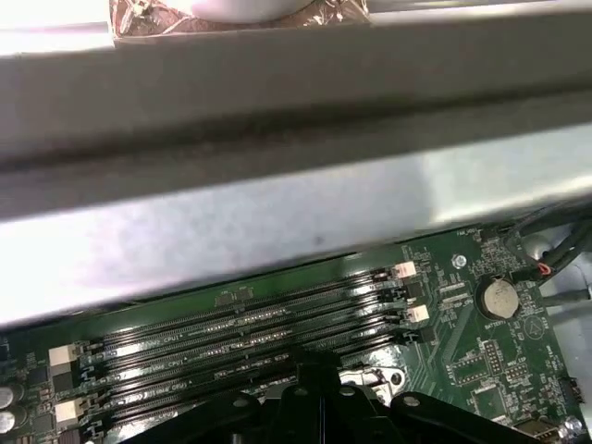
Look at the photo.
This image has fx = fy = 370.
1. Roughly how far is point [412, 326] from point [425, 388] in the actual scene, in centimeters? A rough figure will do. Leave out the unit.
3
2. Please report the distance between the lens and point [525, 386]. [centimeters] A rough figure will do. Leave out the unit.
19
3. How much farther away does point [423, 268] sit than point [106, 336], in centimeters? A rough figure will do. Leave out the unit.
3
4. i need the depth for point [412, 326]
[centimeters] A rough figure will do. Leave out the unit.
17
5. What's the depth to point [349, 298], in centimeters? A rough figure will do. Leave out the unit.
18
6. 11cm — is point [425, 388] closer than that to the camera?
nope
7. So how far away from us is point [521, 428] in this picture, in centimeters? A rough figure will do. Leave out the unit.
18
